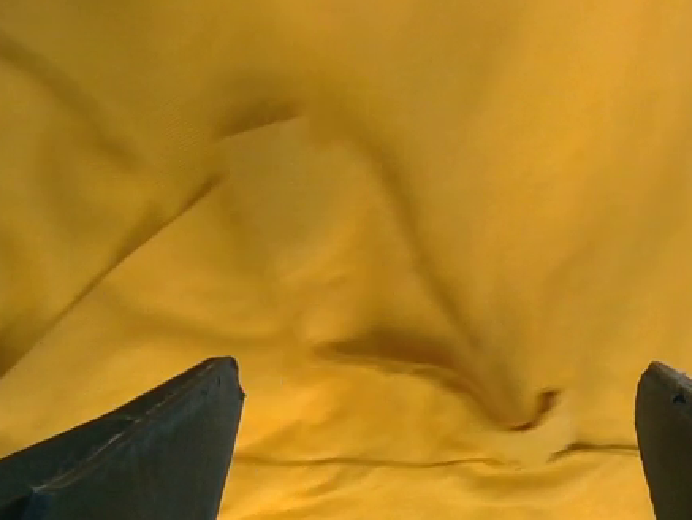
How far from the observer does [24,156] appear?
7.42 inches

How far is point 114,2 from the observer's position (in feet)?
0.60

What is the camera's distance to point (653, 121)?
0.24 metres

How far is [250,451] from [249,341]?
4.0cm

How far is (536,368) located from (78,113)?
0.594ft

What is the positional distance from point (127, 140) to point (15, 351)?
6.7 cm

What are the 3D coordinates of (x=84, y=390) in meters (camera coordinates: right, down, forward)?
(-0.075, 0.038, 0.208)

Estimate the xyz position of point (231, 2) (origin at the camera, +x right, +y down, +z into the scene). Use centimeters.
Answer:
(-3.0, -6.9, 19.1)

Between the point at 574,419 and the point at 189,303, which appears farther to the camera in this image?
the point at 574,419

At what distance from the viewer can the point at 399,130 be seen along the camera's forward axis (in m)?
0.22

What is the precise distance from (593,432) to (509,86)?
154 millimetres

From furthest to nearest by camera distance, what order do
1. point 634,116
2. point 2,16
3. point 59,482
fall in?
1. point 634,116
2. point 2,16
3. point 59,482

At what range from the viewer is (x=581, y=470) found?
11.25 inches

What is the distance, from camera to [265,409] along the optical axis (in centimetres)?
23.0

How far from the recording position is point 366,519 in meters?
0.26

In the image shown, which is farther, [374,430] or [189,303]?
[374,430]

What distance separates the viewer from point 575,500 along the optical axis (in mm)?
289

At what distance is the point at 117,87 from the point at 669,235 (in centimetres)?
20.7

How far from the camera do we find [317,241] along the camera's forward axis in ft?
0.72

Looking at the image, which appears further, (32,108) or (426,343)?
(426,343)

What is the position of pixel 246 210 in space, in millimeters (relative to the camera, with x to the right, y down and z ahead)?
(-29, -14, 209)

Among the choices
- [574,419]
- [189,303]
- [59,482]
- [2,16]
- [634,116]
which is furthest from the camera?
[574,419]

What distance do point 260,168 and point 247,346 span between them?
0.186 feet
